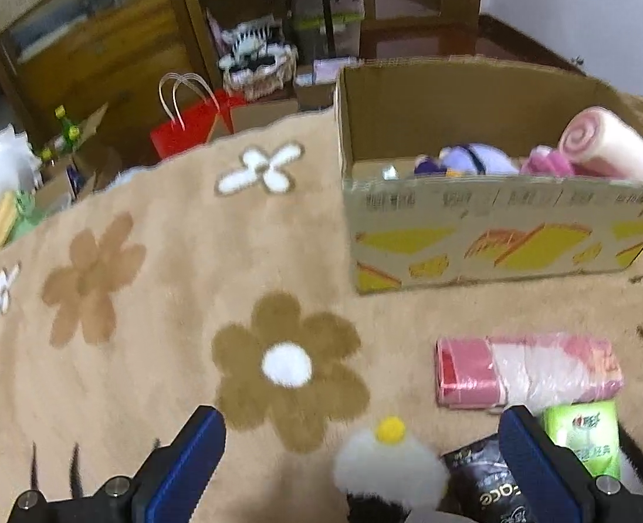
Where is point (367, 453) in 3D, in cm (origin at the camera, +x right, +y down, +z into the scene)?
(2.2, 9.6, 16.3)

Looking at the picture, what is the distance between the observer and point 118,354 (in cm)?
26.8

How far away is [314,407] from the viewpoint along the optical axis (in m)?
0.22

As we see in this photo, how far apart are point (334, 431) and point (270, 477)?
0.174ft

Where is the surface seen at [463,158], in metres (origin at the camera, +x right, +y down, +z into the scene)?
(0.109, -0.084, 0.262)

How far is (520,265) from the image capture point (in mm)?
233

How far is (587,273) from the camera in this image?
24.1cm

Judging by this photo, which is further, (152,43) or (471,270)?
(152,43)

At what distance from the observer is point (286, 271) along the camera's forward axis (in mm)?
287

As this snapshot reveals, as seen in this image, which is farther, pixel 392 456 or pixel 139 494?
pixel 392 456

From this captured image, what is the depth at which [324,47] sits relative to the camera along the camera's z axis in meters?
1.27

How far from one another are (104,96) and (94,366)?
4.162 ft

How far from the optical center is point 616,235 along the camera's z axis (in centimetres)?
19.7

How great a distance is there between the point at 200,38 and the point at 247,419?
122.3cm

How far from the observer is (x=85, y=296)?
1.022 feet

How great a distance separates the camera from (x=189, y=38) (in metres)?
1.00

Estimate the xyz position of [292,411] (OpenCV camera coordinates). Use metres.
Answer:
(-0.021, 0.097, 0.224)

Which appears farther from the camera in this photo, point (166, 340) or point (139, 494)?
point (166, 340)

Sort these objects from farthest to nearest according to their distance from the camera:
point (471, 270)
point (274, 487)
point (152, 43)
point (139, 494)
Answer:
point (152, 43) → point (471, 270) → point (274, 487) → point (139, 494)

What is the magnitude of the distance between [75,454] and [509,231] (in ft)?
1.21

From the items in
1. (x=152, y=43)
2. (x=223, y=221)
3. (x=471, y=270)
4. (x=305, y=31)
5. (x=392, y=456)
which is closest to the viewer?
(x=392, y=456)

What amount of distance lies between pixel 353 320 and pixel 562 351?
0.15m

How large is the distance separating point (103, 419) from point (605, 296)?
422mm
